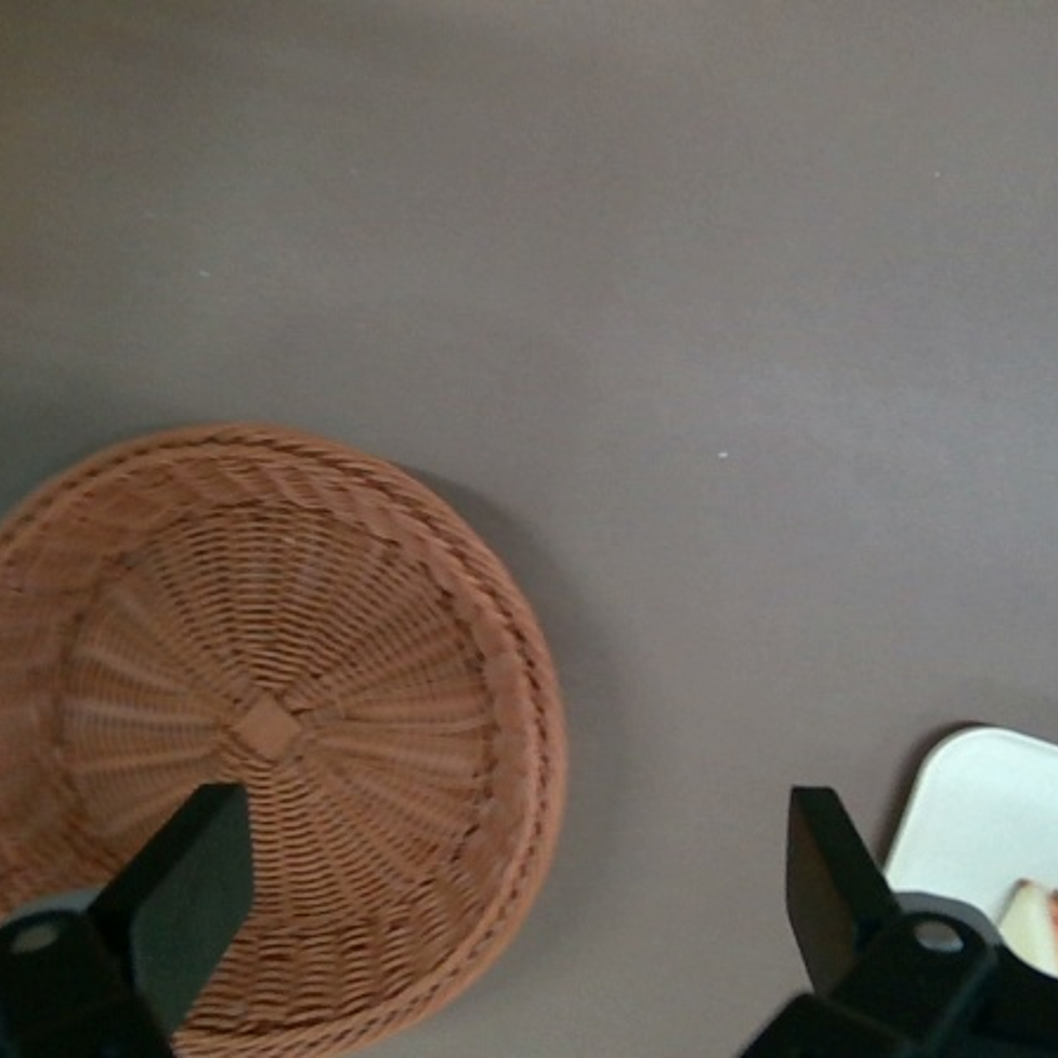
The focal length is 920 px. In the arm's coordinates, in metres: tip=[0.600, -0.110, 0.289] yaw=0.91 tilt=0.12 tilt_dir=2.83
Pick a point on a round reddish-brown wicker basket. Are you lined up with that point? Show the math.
Round reddish-brown wicker basket: pixel (244, 603)
Going straight down, the gripper lands at: (590, 578)
Error right in the image ≈ -0.167 m
Error up in the image ≈ -0.008 m
Image right, in the arm's axes = (cos(yaw), sin(yaw)) = (cos(0.91), sin(0.91)) = (0.614, 0.790)
Image up, in the arm's axes = (-sin(yaw), cos(yaw)) = (-0.790, 0.614)
Move = error right * image right + error up * image up = -0.167 * (0.614, 0.790) + (-0.008) * (-0.790, 0.614) = (-0.096, -0.137) m
New position = tip + move = (0.600, -0.110) + (-0.096, -0.137) = (0.504, -0.247) m
Length of the move = sqrt((-0.096)^2 + (-0.137)^2) = 0.167 m
Lined up (within 0.02 m)? 0.167 >= 0.02, so no
